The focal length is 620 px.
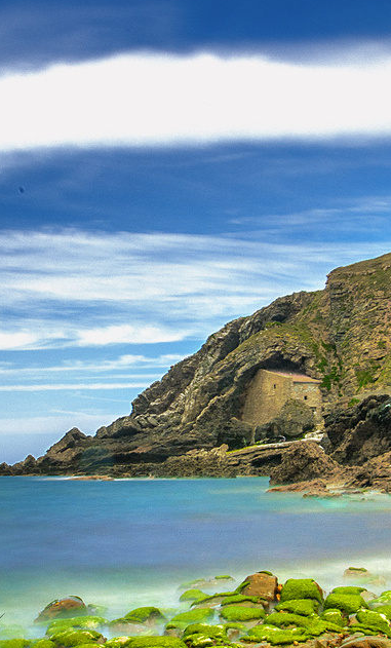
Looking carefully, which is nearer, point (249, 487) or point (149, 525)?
point (149, 525)

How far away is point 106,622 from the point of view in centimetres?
1455

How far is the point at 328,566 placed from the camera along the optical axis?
21.0m

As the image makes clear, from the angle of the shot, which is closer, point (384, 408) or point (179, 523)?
point (179, 523)

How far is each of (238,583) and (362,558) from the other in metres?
5.89

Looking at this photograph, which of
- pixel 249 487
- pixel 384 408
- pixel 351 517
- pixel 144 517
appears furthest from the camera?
pixel 249 487

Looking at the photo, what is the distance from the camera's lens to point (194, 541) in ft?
95.7

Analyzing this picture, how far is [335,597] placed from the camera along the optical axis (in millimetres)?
13892

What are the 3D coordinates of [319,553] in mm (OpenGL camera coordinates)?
(4812, -8897, -23668)

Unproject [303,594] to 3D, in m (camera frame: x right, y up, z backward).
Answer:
(2.58, -6.46, -14.58)

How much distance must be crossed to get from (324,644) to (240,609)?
3.48 m

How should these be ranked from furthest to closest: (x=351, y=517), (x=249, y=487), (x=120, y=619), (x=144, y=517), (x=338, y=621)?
(x=249, y=487), (x=144, y=517), (x=351, y=517), (x=120, y=619), (x=338, y=621)

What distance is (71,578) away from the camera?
21791mm

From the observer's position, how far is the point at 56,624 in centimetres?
1458

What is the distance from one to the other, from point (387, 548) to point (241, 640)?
14147 millimetres

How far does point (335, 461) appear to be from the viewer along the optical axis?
5534 centimetres

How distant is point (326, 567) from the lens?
68.3 feet

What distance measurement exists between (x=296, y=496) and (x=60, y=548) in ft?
76.2

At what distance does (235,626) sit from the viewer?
41.6ft

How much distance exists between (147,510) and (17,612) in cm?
3089

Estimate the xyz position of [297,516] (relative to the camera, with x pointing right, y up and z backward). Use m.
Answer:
(5.95, -11.29, -35.88)

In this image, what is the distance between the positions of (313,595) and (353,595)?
3.53 feet

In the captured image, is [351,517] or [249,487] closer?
[351,517]
